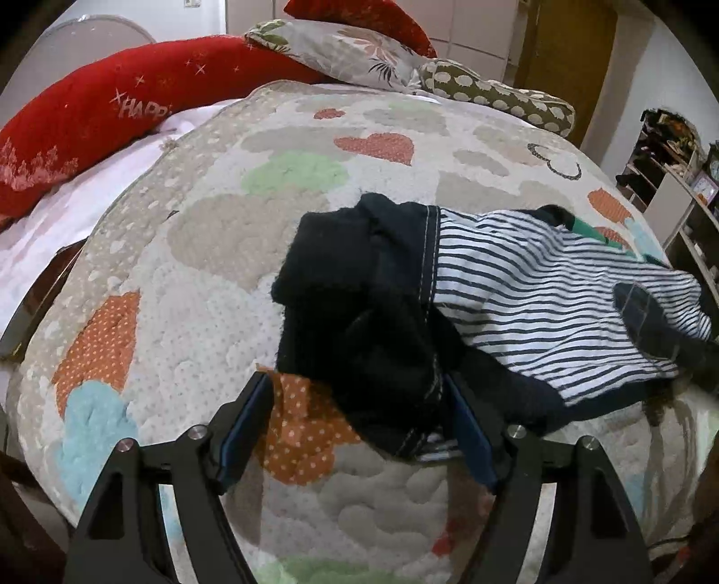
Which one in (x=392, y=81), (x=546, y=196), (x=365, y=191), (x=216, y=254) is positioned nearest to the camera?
(x=216, y=254)

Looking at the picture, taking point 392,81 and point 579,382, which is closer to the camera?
point 579,382

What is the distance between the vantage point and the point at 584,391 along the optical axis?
95 mm

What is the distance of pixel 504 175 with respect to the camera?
25.7cm

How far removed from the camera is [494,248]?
0.135m

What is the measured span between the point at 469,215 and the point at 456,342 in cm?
8.0

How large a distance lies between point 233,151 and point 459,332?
29.8 cm

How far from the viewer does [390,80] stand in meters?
0.463

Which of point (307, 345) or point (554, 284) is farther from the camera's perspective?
point (554, 284)

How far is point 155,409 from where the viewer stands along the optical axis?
0.098 meters

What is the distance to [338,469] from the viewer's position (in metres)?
0.095

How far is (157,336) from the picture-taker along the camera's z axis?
4.87 inches

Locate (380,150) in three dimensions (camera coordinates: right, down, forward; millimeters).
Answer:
(26, -163, 265)

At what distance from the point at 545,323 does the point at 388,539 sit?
13.4 centimetres

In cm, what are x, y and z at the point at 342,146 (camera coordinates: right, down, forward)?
(-1.6, -16.9, 26.6)

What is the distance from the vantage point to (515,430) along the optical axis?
0.069 metres

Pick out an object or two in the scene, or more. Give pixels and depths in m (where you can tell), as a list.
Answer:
- heart-patterned quilt (225, 270): 0.155 m
- spotted cushion (494, 95): 0.452 m
- floral pillow (342, 54)
- pants (539, 297): 0.141 m
- long red pillow (113, 112)

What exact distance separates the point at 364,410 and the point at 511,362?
7.3 cm
